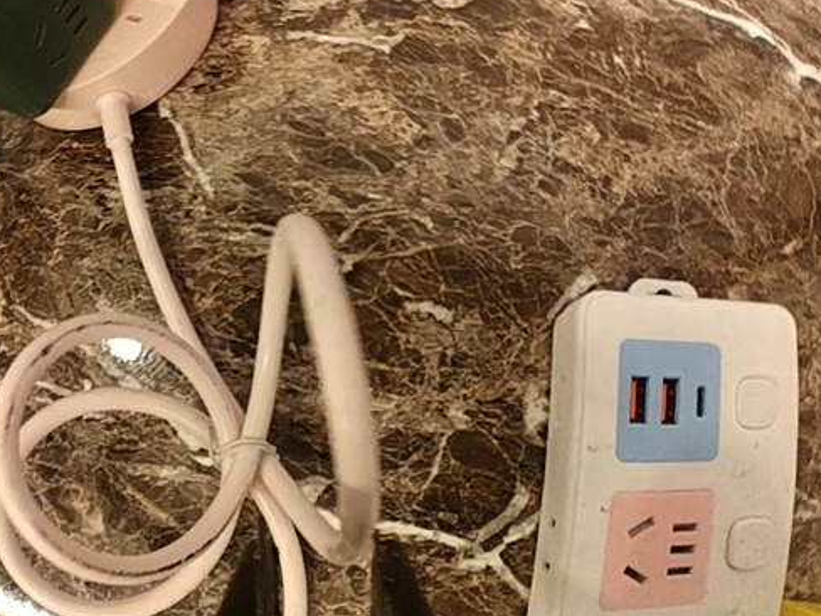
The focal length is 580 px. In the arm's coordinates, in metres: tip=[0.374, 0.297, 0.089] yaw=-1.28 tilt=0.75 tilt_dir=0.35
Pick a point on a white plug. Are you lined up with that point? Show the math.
White plug: pixel (672, 438)
Going straight down, the gripper lands at: (359, 515)
Offset right in the picture ≈ 0.088 m
Offset up in the picture ≈ 0.019 m
Picture right, in the arm's axes = (cos(yaw), sin(yaw)) = (cos(-1.28), sin(-1.28)) = (0.287, -0.958)
Picture up, in the arm's axes = (-sin(yaw), cos(yaw)) = (0.958, 0.287)
Move = offset right × picture right + offset up × picture up = 0.088 × (0.287, -0.958) + 0.019 × (0.958, 0.287) = (0.043, -0.079) m
New position = tip + move = (0.374, 0.297) + (0.043, -0.079) = (0.417, 0.218) m
Distance to move = √(0.043² + (-0.079)²) = 0.090 m
Lined up (within 0.02 m)? 0.090 ≥ 0.02, so no
